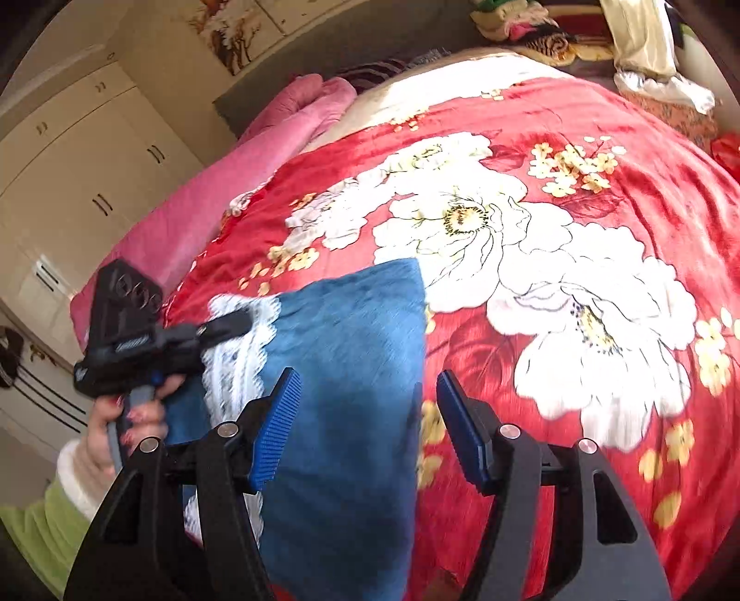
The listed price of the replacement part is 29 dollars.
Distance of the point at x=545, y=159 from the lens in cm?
~22.1 cm
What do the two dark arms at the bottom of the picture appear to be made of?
They appear to be made of black plastic.
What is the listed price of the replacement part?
29 dollars
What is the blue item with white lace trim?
A folded piece of fabric
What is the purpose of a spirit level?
A spirit level is used to check whether a surface is horizontal or vertical.
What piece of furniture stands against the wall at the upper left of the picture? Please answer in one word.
Wardrobe
